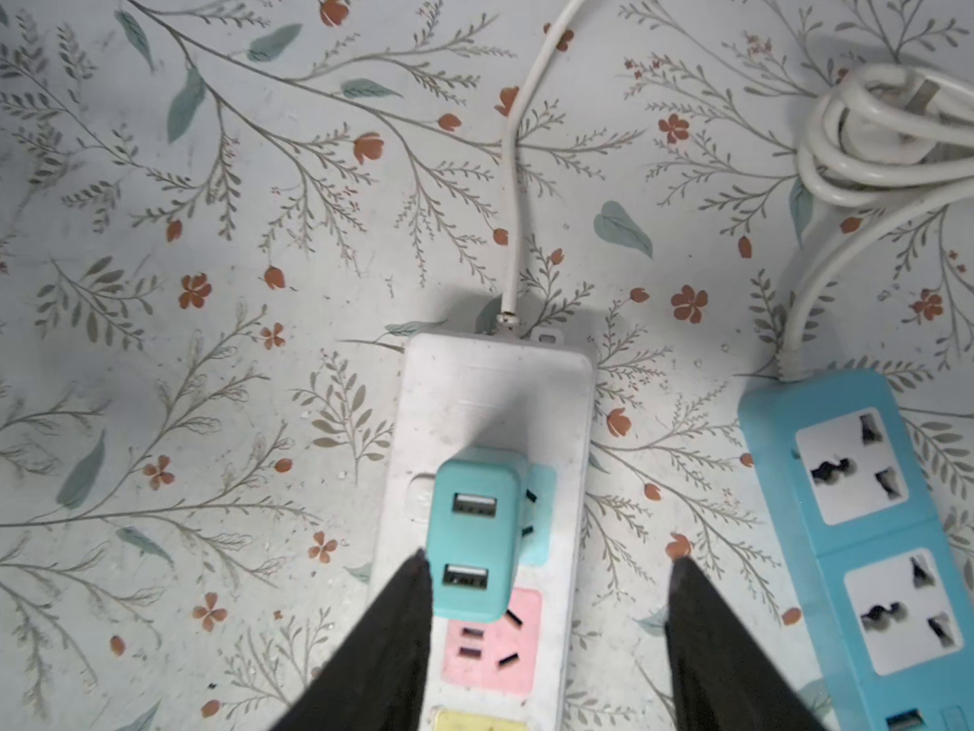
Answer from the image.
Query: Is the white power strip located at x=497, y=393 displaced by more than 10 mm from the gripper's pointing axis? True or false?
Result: True
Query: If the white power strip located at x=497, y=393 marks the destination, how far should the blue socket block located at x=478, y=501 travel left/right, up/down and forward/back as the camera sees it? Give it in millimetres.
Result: Right by 0 mm, then up by 23 mm, then forward by 47 mm
